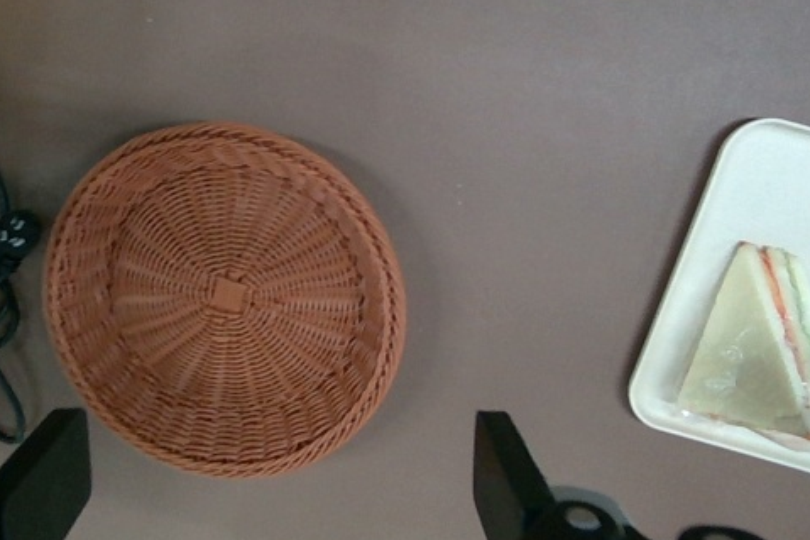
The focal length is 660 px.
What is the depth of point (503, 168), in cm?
52.6
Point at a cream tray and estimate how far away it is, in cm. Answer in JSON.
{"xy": [788, 171], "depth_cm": 50.3}
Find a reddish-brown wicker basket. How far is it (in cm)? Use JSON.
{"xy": [225, 295], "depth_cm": 55.2}
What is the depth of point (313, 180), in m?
0.498
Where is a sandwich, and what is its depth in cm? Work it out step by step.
Pixel: (771, 351)
Endpoints: (758, 432), (804, 280)
Span in pixels = √((804 - 758)² + (432 - 280)²) = 159 px
Real span ≈ 12.9 cm
Depth = focal length × real span / span in pixels = 660 × 12.9 / 159 = 53.5 cm
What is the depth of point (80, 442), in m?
0.146
